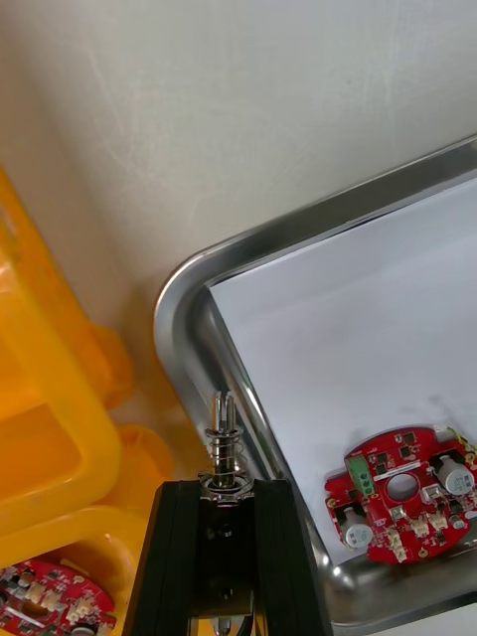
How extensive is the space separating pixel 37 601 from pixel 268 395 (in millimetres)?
189

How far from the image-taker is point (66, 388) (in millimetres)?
131

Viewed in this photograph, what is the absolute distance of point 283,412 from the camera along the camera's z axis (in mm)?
214

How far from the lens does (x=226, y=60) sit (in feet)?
0.53

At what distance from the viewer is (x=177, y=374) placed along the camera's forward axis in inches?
6.85

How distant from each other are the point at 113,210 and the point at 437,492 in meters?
0.24

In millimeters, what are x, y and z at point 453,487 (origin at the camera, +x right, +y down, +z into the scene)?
(122, 98, 210)

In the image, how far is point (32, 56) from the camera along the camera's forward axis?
15.8cm

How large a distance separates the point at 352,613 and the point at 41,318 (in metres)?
0.26

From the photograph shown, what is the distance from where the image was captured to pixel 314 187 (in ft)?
0.59

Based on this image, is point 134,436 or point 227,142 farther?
point 134,436

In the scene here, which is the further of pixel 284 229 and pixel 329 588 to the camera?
pixel 329 588

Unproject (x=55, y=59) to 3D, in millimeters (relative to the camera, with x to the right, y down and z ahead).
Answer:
(-72, -103, 159)

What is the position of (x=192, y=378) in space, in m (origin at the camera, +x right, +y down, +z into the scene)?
(-0.017, 0.031, 0.176)

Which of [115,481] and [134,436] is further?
[134,436]

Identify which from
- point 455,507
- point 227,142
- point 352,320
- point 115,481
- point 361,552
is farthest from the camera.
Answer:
point 361,552

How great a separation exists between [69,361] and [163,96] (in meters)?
0.12

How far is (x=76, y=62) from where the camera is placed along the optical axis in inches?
6.28

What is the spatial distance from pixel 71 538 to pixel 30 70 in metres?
0.19

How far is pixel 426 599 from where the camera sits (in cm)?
23.2

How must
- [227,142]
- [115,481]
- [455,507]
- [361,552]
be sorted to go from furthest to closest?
[361,552] → [455,507] → [227,142] → [115,481]

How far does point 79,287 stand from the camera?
0.621ft
